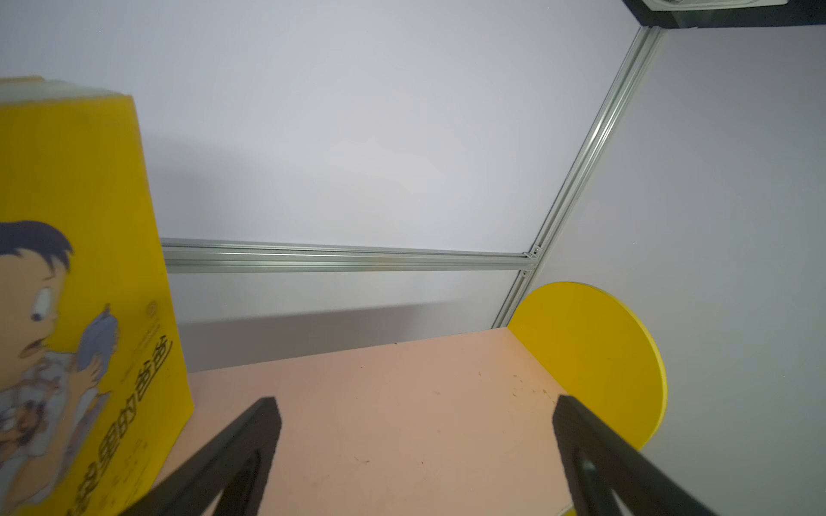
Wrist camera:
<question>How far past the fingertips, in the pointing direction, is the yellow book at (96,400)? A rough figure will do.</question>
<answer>Something like 0.02m.</answer>
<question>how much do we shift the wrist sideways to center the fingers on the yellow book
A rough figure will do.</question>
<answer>0.14m to the left, more or less.</answer>
